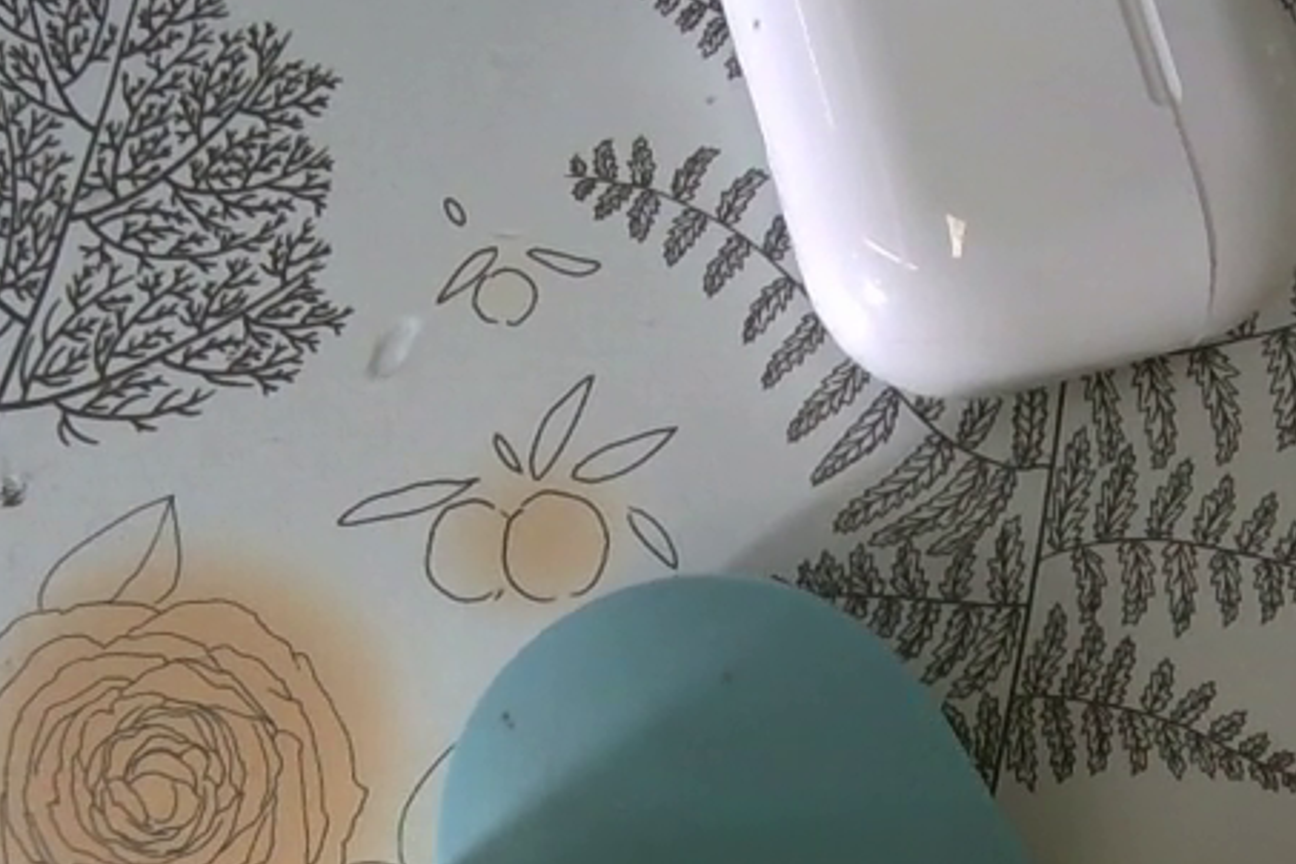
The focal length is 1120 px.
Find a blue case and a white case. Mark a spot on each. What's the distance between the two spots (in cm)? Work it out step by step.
Blue case: at (745, 833), depth ≈ 7.8 cm
White case: at (999, 98), depth ≈ 8.8 cm
Gap in the image plane ≈ 5.9 cm
Depth gap = 8.8 − 7.8 = 1.0 cm
Distance = √(gap in the image plane² + depth gap²) = √(5.9² + 1.0²) = 6.0 cm
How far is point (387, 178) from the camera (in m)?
0.108
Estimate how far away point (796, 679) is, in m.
0.080
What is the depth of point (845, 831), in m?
0.078
